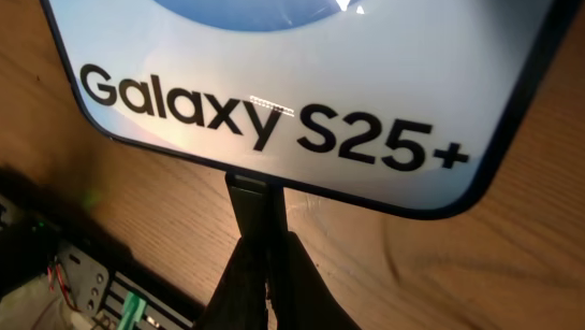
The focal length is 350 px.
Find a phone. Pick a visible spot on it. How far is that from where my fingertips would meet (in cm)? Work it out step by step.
Where the fingertips would meet: pixel (257, 262), depth ~ 9.5 cm
Phone: pixel (322, 67), depth ~ 5.2 cm
Forward = object depth - fingertip depth = 5.2 - 9.5 = -4.3 cm
Right of the fingertips ~ 1.0 cm
Down from the fingertips ~ -4.5 cm
Total distance = sqrt(forward**2 + right**2 + down**2) = sqrt((-4.3)**2 + 1.0**2 + (-4.5)**2) = 6.3 cm
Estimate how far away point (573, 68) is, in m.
0.228
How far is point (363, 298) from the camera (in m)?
0.297
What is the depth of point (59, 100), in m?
0.374
